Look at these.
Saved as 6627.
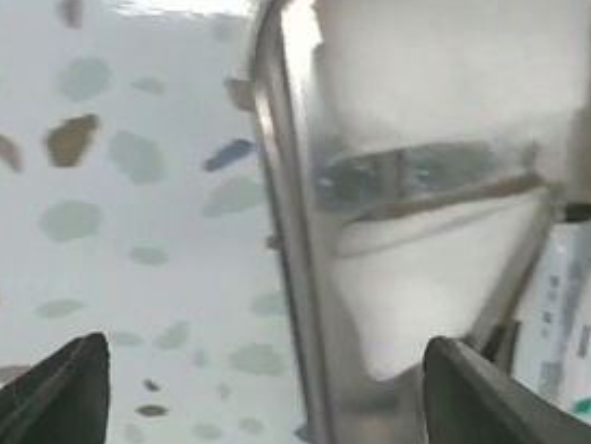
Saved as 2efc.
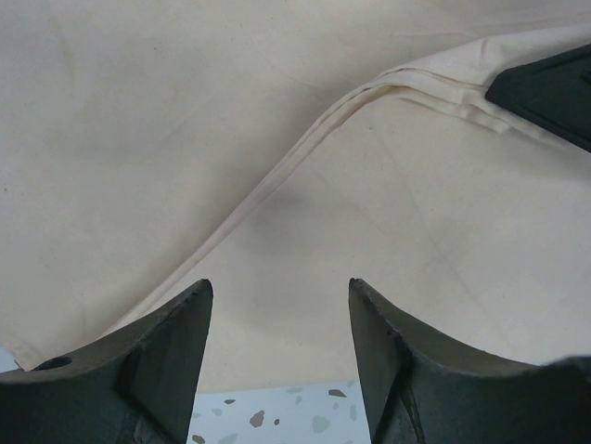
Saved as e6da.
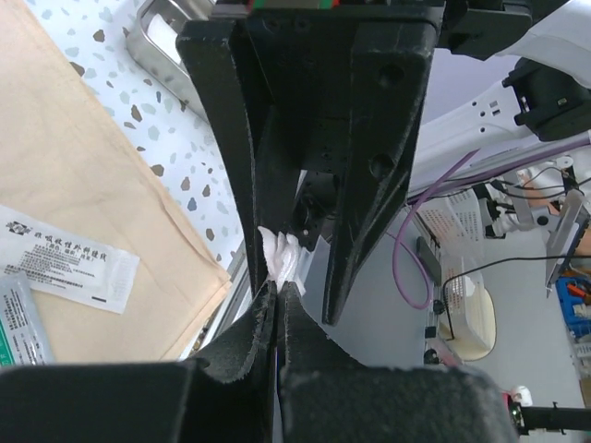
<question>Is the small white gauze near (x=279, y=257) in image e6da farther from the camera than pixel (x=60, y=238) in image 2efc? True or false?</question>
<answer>false</answer>
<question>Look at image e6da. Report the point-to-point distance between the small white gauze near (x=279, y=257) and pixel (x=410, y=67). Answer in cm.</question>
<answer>8.5</answer>
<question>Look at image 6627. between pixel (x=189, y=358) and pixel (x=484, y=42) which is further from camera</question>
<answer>pixel (x=189, y=358)</answer>
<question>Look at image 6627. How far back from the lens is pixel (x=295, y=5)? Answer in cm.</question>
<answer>22.6</answer>
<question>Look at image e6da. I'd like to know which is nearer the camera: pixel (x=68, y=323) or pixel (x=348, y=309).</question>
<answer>pixel (x=68, y=323)</answer>
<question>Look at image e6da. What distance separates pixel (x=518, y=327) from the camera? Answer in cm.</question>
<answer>220.1</answer>
